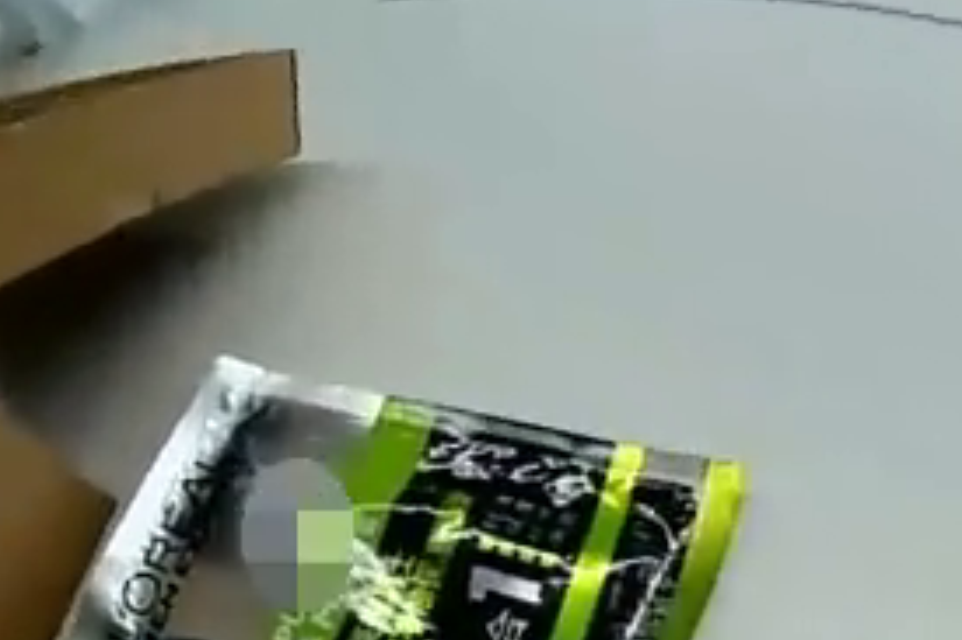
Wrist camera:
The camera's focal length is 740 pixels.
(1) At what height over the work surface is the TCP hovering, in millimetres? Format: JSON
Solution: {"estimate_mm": 17}
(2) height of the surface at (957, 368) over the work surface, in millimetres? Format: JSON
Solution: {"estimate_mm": 0}
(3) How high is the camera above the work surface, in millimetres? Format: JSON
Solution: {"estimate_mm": 154}
